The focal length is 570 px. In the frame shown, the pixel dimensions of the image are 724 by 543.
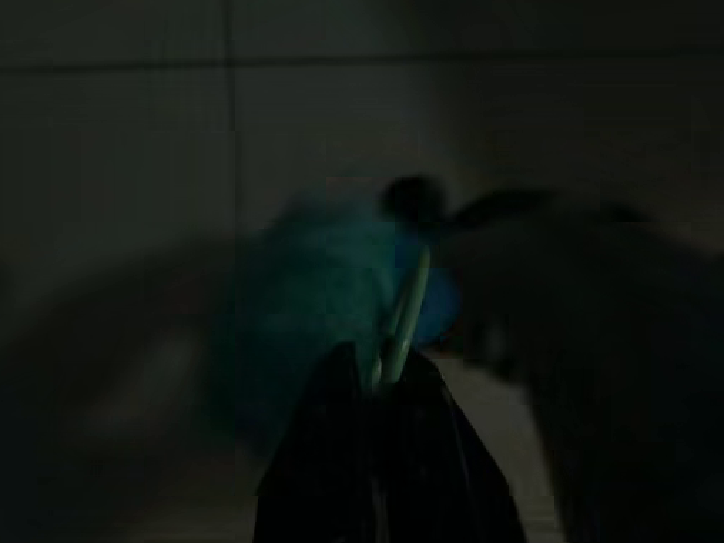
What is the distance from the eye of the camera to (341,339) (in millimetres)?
113

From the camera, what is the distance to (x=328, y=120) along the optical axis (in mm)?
570

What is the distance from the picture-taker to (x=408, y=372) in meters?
0.09

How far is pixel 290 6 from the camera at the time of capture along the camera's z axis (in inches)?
21.49

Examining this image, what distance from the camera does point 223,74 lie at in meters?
0.55

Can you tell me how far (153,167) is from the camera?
0.56m

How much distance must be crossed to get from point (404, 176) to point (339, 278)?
46.2 centimetres

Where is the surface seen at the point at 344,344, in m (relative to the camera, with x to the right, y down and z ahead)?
(-0.003, 0.013, 0.100)

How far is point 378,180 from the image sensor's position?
580 millimetres

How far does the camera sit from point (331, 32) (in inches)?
21.88

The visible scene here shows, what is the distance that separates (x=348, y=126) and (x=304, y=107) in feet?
0.15

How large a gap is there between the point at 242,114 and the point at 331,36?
0.372 feet

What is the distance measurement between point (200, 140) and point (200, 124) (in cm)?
1.5

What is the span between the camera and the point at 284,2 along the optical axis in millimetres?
544

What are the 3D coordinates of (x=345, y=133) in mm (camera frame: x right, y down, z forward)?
(-16, -137, 573)

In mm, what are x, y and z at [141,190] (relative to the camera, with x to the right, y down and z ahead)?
(-222, -82, 569)
